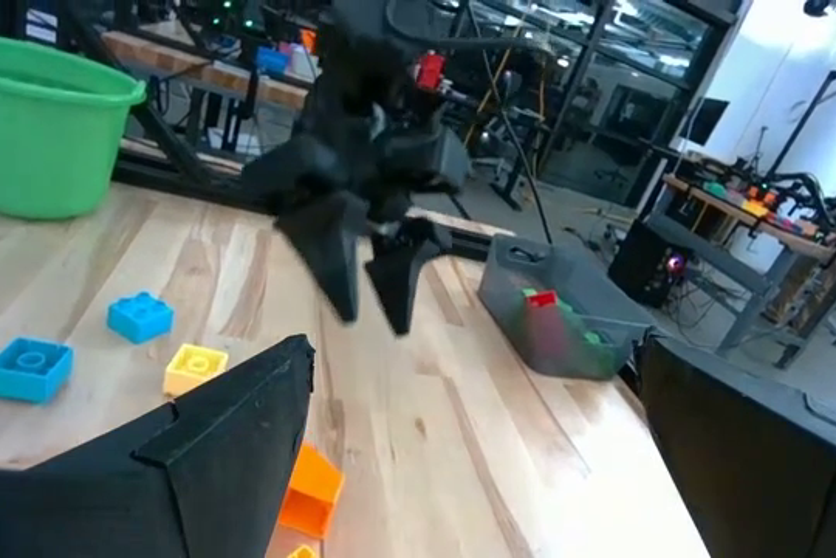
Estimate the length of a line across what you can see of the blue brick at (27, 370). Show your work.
True size ≈ 3.7 cm
Edges: (23, 399), (32, 340)
Size in pixels = √((32 − 23)² + (399 − 340)²) = 60 px
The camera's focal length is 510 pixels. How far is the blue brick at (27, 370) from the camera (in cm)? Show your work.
Distance = focal length × true size / size in pixels = 510 × 3.7 / 60 = 31.4 cm
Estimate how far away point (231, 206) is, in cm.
64.8
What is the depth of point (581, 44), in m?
5.059
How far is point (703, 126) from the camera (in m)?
4.363
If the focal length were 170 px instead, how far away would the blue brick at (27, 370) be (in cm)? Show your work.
Distance = focal length × true size / size in pixels = 170 × 3.7 / 60 = 10.5 cm
